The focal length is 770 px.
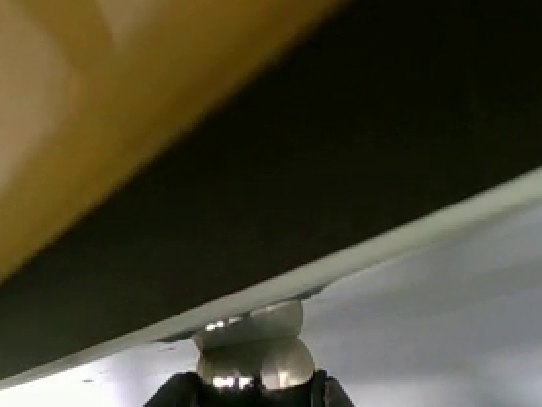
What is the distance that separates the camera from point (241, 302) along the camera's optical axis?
90 millimetres

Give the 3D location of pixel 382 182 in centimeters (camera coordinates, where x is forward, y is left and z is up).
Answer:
(7.0, -1.0, 0.2)

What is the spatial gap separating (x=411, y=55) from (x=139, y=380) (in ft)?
0.87

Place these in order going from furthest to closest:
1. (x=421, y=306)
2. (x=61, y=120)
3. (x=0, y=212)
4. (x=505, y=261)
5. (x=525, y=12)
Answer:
(x=421, y=306) → (x=505, y=261) → (x=0, y=212) → (x=61, y=120) → (x=525, y=12)

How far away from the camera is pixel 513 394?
0.16 m

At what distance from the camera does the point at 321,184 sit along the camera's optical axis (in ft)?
0.25

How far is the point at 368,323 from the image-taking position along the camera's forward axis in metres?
0.20

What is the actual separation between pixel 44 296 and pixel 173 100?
0.177 ft

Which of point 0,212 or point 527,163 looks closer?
point 527,163

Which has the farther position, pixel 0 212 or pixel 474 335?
pixel 474 335

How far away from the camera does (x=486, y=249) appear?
0.17 meters

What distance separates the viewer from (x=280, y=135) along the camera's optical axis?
0.08m

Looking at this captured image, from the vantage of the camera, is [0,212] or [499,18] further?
[0,212]

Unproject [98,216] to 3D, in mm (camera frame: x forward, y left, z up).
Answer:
(108, 24, -2)

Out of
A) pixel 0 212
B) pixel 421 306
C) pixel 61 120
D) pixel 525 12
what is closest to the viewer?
pixel 525 12

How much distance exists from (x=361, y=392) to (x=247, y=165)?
0.13 metres

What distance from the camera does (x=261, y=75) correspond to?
0.266 feet

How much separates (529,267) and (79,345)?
0.312 feet

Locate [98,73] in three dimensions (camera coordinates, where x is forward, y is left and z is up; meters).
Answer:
(0.078, 0.017, 0.013)

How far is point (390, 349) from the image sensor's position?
7.59 inches

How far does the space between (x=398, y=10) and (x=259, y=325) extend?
0.08 metres

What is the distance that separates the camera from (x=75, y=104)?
8.3 cm

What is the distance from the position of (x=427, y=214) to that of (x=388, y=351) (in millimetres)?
133
